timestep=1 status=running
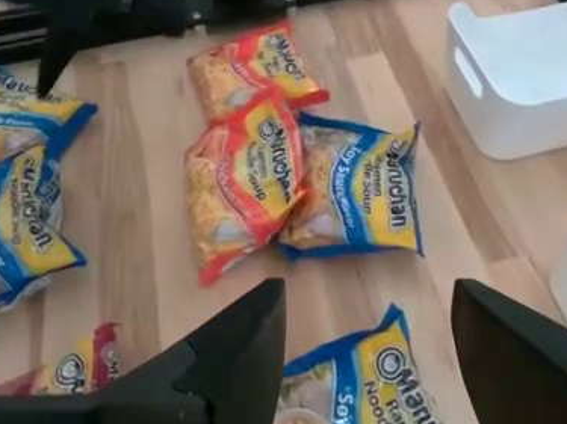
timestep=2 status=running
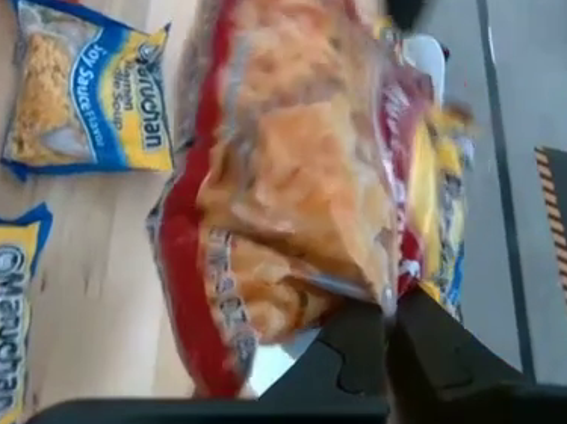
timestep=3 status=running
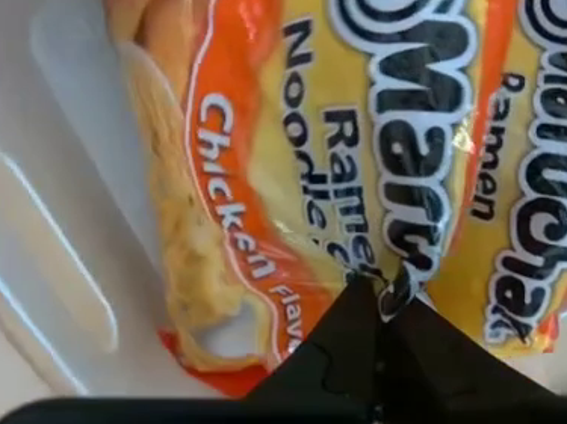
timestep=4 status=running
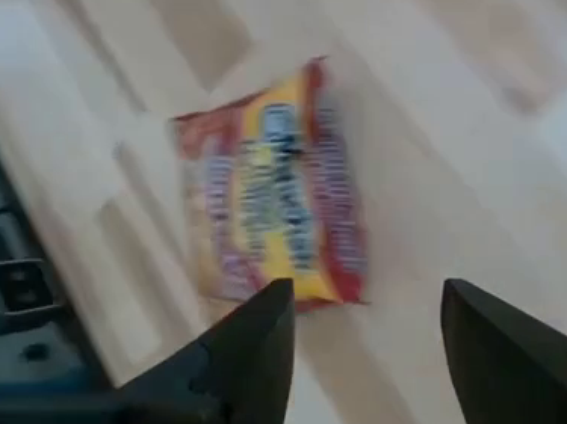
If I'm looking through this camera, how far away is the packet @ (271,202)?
About 253 millimeters.
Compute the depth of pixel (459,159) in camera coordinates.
About 251 millimeters.
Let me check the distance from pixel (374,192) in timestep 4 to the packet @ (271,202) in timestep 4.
About 61 millimeters.
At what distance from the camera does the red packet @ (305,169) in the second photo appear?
About 98 millimeters.
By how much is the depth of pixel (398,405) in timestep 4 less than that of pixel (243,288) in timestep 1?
138 millimeters.
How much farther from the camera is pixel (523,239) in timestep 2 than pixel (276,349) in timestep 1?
1836 millimeters.
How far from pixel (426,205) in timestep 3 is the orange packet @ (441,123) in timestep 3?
About 15 millimeters.
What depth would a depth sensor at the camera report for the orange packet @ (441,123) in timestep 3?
About 85 millimeters.
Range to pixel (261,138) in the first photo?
About 423 millimeters.
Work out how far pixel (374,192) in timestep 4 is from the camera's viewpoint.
About 273 millimeters.
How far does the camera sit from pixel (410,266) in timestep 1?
About 394 millimeters.
